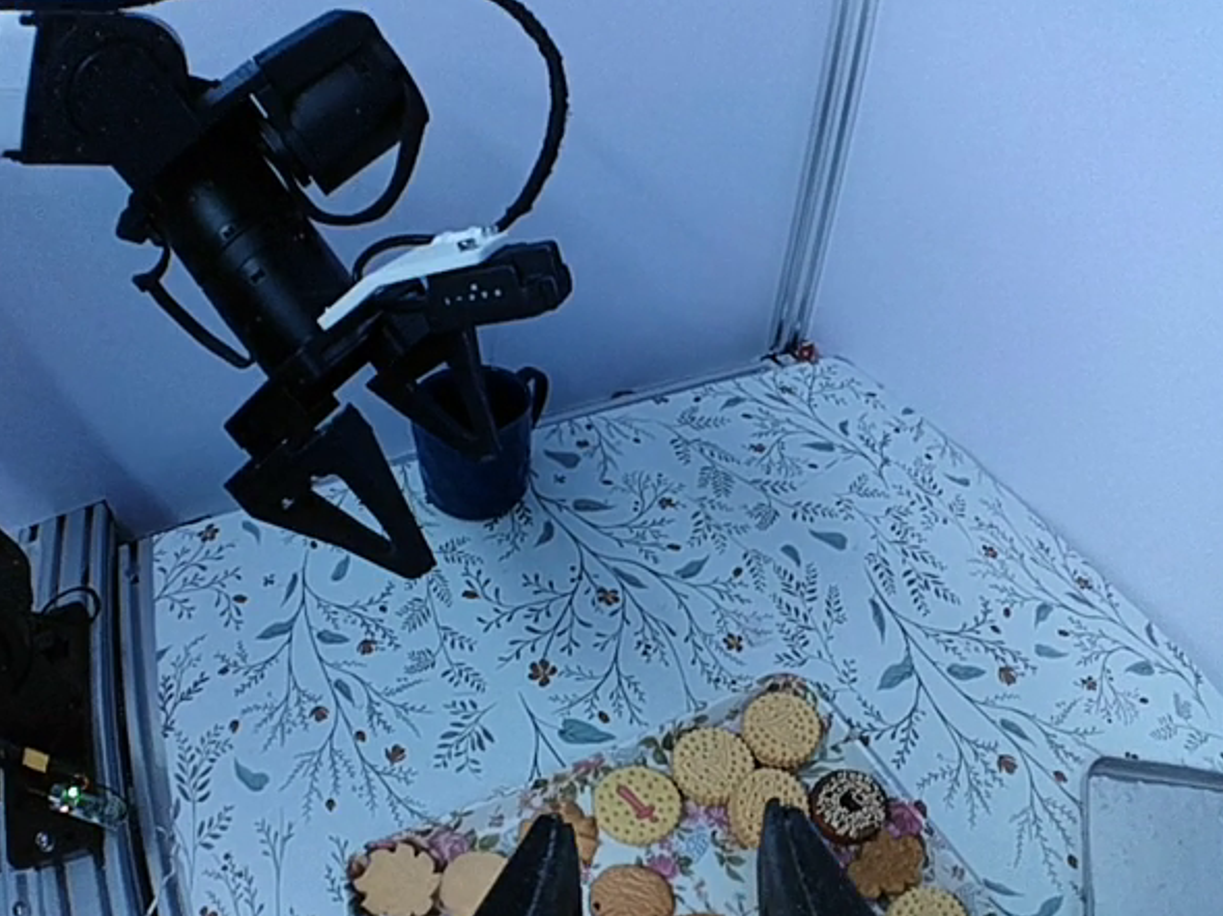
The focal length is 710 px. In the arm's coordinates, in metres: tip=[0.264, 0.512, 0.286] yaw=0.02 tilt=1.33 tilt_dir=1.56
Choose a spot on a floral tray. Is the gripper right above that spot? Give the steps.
Floral tray: pixel (701, 856)
Where the gripper would land: below the picture
Gap right in the picture ≈ 0.047 m
Gap up in the picture ≈ 0.097 m
Picture right, in the arm's axes = (cos(yaw), sin(yaw)) = (cos(0.02), sin(0.02)) = (1.000, 0.020)
Picture up, in the arm's axes = (-sin(yaw), cos(yaw)) = (-0.020, 1.000)
Move = gap right · picture right + gap up · picture up = 0.047 · (1.000, 0.020) + 0.097 · (-0.020, 1.000) = (0.045, 0.098) m
Target = tip + move = (0.264, 0.512) + (0.045, 0.098) = (0.309, 0.610) m
Distance to move = √(0.045² + 0.098²) = 0.108 m
Lined up (within 0.02 m)? 0.108 ≥ 0.02, so no
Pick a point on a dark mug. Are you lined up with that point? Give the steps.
Dark mug: pixel (471, 488)
Where the gripper would land: below the picture
Gap right in the picture ≈ -0.112 m
Gap up in the picture ≈ 0.339 m
Picture right, in the arm's axes = (cos(yaw), sin(yaw)) = (cos(0.02), sin(0.02)) = (1.000, 0.020)
Picture up, in the arm's axes = (-sin(yaw), cos(yaw)) = (-0.020, 1.000)
Move = gap right · picture right + gap up · picture up = -0.112 · (1.000, 0.020) + 0.339 · (-0.020, 1.000) = (-0.119, 0.337) m
Target = tip + move = (0.264, 0.512) + (-0.119, 0.337) = (0.145, 0.849) m
Distance to move = √((-0.119)² + 0.337²) = 0.357 m
Lined up (within 0.02 m)? 0.357 ≥ 0.02, so no
